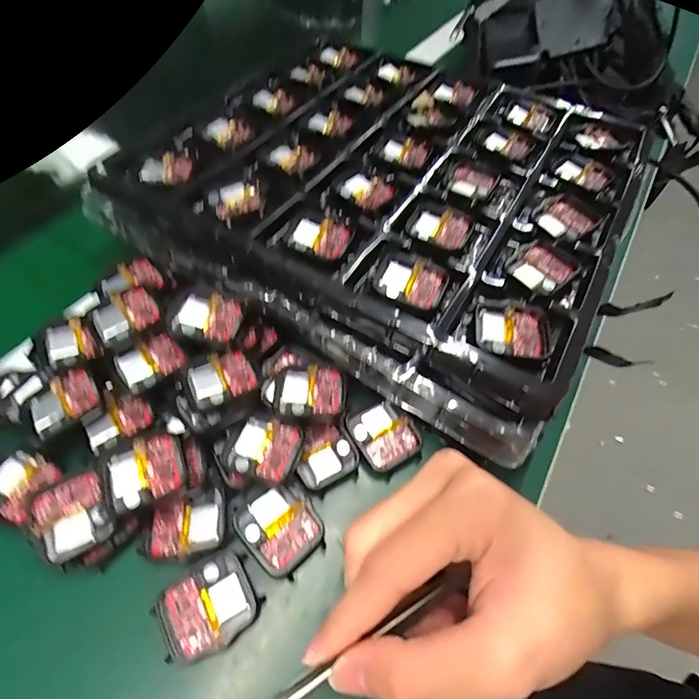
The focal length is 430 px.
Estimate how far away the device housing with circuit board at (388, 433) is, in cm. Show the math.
Opposite edges: (369, 407), (403, 464)
Real span ≈ 4.1 cm
Span in the image = sqrt((403 - 369)^2 + (464 - 407)^2) = 66 px
Depth = focal length * real span / span in the image = 430 * 4.1 / 66 = 26.7 cm
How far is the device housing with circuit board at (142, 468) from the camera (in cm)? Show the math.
Opposite edges: (103, 485), (183, 456)
Real span ≈ 4.5 cm
Span in the image = sqrt((183 - 103)^2 + (485 - 456)^2) = 85 px
Depth = focal length * real span / span in the image = 430 * 4.5 / 85 = 22.8 cm
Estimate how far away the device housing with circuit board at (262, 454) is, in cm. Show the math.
Opposite edges: (227, 438), (295, 464)
Real span ≈ 4.2 cm
Span in the image = sqrt((295 - 227)^2 + (464 - 438)^2) = 73 px
Depth = focal length * real span / span in the image = 430 * 4.2 / 73 = 24.7 cm
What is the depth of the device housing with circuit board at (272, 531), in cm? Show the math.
Opposite edges: (249, 490), (300, 565)
Real span ≈ 4.9 cm
Span in the image = sqrt((300 - 249)^2 + (565 - 490)^2) = 91 px
Depth = focal length * real span / span in the image = 430 * 4.9 / 91 = 23.2 cm
